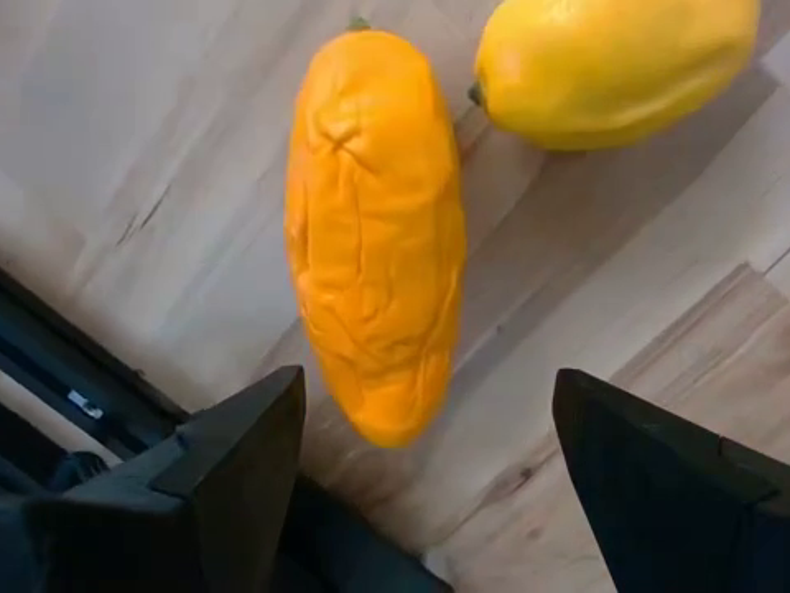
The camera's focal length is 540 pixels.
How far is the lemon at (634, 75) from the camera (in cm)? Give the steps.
Real span ≈ 5.8 cm
Edges: (476, 75), (734, 75)
Apparent span = 734 - 476 = 258 px
Distance from the camera = focal length * real span / apparent span = 540 * 5.8 / 258 = 12.1 cm
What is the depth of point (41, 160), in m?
0.185
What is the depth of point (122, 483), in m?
0.061
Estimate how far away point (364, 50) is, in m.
0.129
